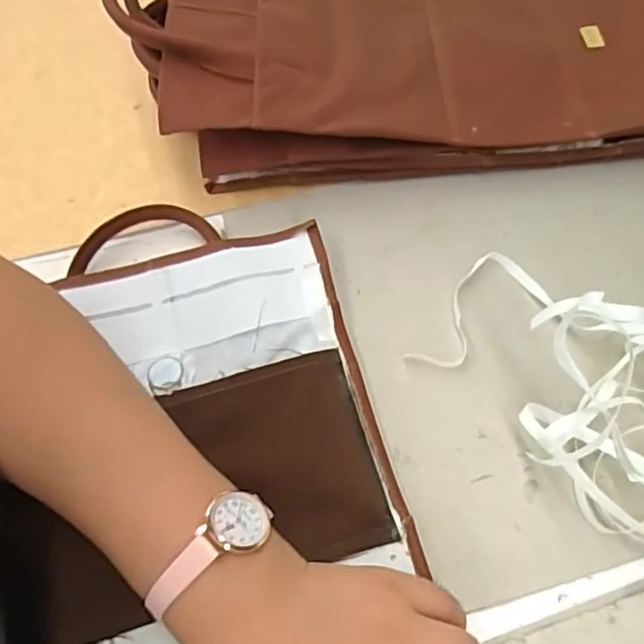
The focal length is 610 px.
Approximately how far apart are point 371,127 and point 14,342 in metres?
0.27

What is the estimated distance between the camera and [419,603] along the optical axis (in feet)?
0.91

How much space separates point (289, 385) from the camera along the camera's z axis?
0.38 metres

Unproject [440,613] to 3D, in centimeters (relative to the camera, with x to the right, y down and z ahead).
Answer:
(5.5, 13.4, 28.1)

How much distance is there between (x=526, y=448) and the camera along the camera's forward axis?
364 mm

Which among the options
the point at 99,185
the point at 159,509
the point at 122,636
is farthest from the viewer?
the point at 99,185

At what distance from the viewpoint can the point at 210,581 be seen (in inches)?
10.61

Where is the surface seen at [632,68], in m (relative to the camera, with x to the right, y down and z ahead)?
(0.256, -0.209, 0.471)

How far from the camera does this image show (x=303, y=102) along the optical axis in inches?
17.08

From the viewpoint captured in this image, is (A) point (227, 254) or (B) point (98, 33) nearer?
(A) point (227, 254)

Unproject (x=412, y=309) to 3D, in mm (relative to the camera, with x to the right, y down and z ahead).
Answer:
(63, -9, 412)

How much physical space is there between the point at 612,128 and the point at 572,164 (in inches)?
1.54

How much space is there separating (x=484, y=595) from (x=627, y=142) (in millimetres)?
348

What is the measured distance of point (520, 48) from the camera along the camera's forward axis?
508 mm

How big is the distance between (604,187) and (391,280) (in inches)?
7.45

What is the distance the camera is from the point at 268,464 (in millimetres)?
354

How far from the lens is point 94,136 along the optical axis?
0.52 metres

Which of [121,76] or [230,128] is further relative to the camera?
[121,76]

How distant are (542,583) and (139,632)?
0.21 metres

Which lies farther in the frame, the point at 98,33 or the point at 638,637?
the point at 98,33

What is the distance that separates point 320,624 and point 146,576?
0.268 ft

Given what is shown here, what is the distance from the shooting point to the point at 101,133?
524 millimetres

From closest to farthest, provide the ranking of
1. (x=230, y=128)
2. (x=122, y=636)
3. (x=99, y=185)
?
1. (x=122, y=636)
2. (x=230, y=128)
3. (x=99, y=185)
